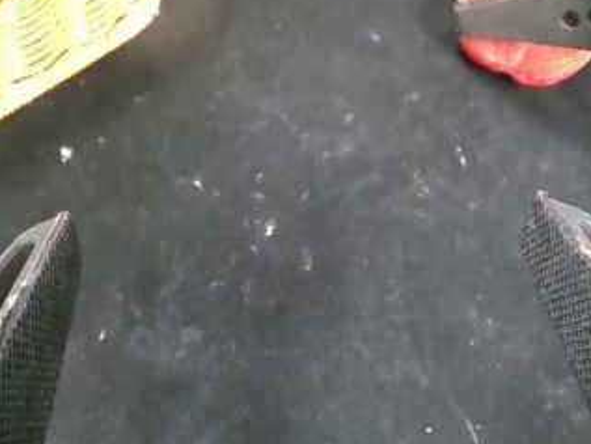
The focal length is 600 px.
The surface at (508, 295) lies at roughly 0.26 metres from the camera.
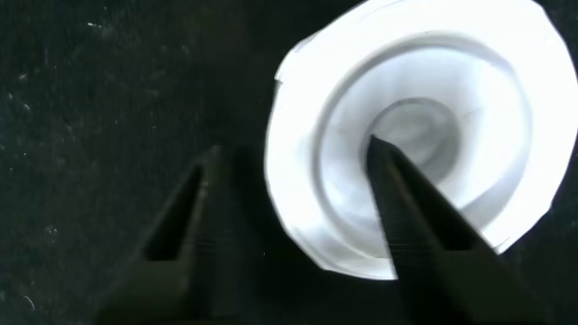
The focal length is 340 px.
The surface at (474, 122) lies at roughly 0.12 metres from the camera.
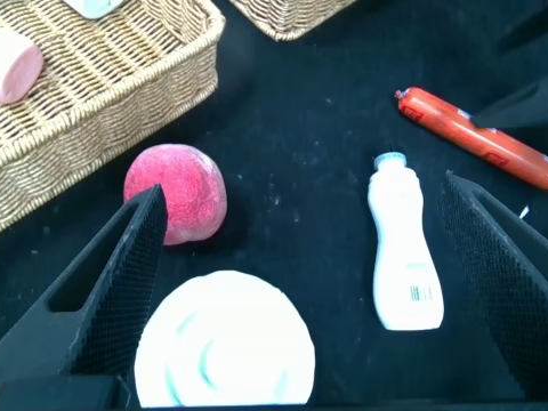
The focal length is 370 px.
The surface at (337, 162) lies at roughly 0.32 metres from the camera.
